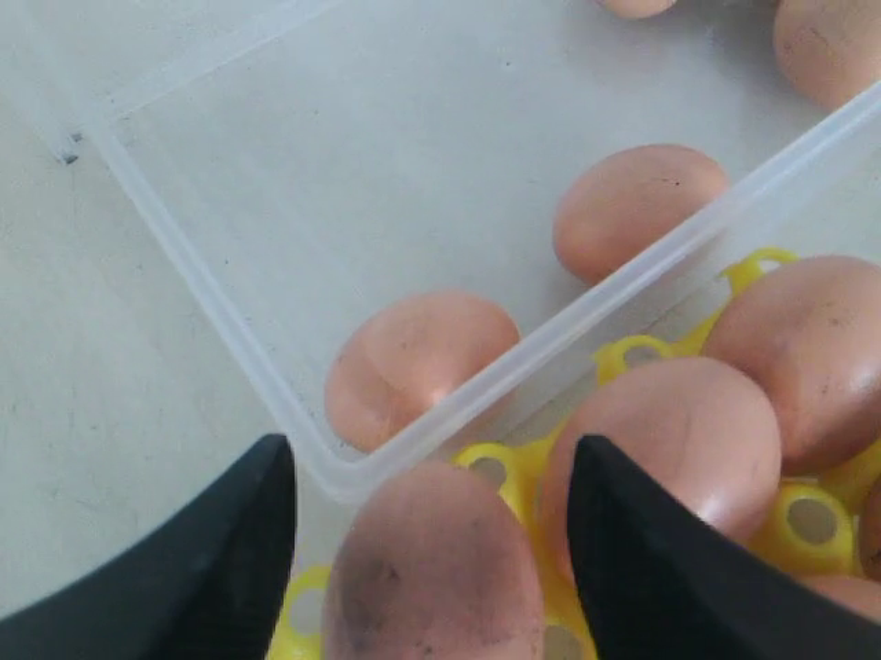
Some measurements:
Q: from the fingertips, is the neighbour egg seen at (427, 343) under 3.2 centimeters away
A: No
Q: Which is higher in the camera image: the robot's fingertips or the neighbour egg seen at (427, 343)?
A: The neighbour egg seen at (427, 343)
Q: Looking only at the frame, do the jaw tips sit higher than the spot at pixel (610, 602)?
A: Yes
